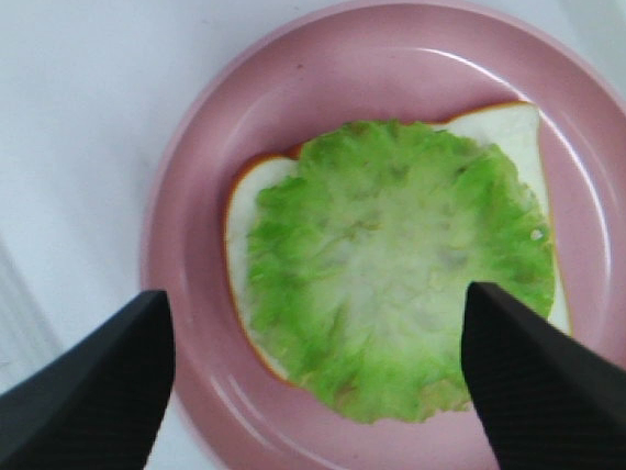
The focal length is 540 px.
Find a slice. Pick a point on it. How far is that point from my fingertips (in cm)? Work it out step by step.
Where the fingertips would meet: pixel (314, 324), depth ~ 12.1 cm
Slice: pixel (358, 239), depth ~ 20.3 cm
Ahead = object depth - fingertip depth = 20.3 - 12.1 = 8.2 cm
Right of the fingertips ~ 1.7 cm
Down from the fingertips ~ -1.0 cm
Straight-line distance = sqrt(ahead**2 + right**2 + down**2) = sqrt(8.2**2 + 1.7**2 + (-1.0)**2) = 8.4 cm
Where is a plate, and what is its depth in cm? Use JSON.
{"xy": [410, 58], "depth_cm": 22.4}
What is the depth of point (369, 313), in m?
0.20
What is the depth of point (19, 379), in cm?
21.7
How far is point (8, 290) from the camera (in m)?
0.22
